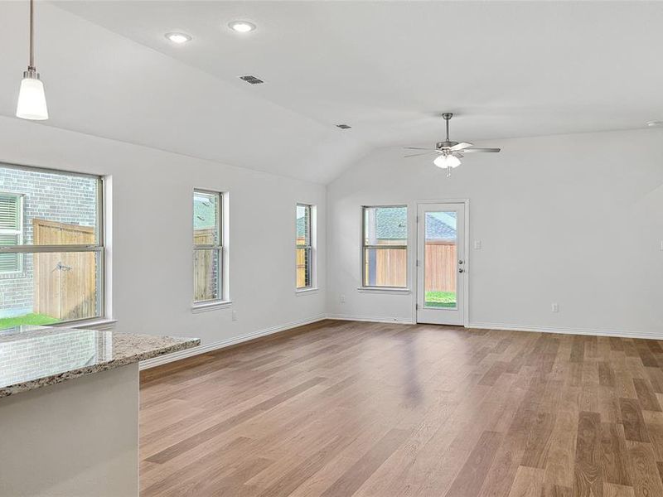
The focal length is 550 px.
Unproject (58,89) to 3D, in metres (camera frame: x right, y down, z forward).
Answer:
(-2.14, -1.25, 4.42)

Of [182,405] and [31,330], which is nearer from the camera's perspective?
[31,330]

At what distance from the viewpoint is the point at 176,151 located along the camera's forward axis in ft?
20.2

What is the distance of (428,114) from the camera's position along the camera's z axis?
6.67 meters

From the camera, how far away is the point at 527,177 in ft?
26.5

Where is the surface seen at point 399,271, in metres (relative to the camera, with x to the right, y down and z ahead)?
(1.13, 0.37, 9.09)

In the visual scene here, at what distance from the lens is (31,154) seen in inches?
184

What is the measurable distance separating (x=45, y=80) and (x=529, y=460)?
14.2ft

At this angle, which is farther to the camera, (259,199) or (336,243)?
(336,243)

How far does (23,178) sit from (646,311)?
752cm

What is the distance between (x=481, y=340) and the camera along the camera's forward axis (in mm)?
7396

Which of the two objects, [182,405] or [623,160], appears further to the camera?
[623,160]

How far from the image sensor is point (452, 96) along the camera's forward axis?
228 inches

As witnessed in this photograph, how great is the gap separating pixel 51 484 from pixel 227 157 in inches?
211

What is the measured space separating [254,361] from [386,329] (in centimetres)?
283

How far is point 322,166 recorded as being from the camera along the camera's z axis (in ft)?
28.5

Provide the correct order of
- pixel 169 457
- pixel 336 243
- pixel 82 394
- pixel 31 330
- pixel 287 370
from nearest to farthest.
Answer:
pixel 82 394 < pixel 31 330 < pixel 169 457 < pixel 287 370 < pixel 336 243

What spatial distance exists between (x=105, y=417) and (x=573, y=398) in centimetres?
386

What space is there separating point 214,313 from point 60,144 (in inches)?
107

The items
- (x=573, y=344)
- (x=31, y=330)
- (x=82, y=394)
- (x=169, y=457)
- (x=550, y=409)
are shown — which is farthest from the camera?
(x=573, y=344)

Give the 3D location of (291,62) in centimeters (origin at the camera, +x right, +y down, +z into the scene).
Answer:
(-34, -157, 470)

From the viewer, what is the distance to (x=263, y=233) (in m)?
7.81

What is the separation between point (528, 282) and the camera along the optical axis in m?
8.09
